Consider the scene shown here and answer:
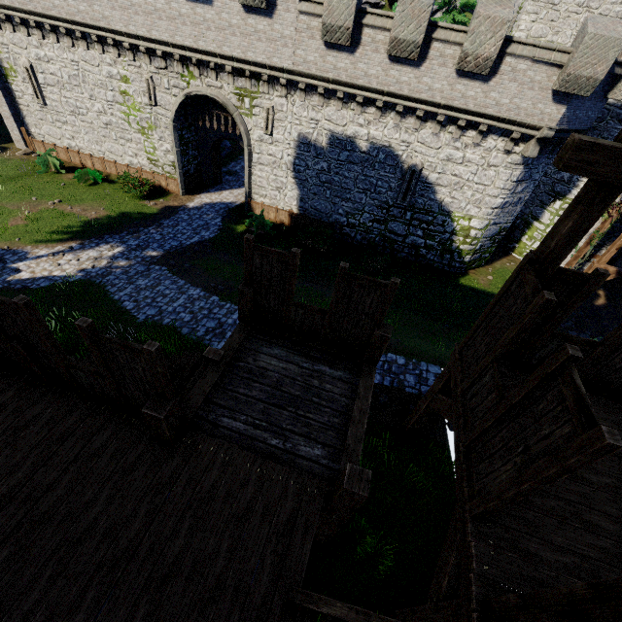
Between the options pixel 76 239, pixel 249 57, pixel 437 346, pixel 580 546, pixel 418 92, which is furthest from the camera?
pixel 76 239

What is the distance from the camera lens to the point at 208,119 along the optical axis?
1886cm

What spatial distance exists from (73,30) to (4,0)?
3.69 meters

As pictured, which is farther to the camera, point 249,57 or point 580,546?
point 249,57

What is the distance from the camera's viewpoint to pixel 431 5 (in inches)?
476

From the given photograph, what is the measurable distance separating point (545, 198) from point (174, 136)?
78.8 feet

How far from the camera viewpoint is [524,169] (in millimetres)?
15688

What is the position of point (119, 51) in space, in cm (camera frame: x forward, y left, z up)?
(1734, 1070, 1444)

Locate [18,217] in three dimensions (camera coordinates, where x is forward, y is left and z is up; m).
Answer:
(17.41, 16.35, 5.25)

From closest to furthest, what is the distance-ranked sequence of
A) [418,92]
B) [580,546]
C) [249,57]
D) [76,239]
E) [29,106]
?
[580,546]
[418,92]
[249,57]
[76,239]
[29,106]

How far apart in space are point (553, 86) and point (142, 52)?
20.1 metres

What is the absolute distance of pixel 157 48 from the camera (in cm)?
1628

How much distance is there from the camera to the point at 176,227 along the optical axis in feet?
62.1

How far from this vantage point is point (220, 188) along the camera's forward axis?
2370cm

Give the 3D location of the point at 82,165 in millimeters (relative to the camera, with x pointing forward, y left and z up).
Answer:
(22812, 16789, 10658)

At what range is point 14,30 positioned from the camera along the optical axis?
59.7 ft

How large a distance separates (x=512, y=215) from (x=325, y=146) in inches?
457

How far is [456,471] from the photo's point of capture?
15.4 ft

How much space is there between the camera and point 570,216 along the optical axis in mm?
3963

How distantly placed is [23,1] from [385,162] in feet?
69.8

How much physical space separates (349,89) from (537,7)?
12015 millimetres

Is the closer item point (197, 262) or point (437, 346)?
point (437, 346)
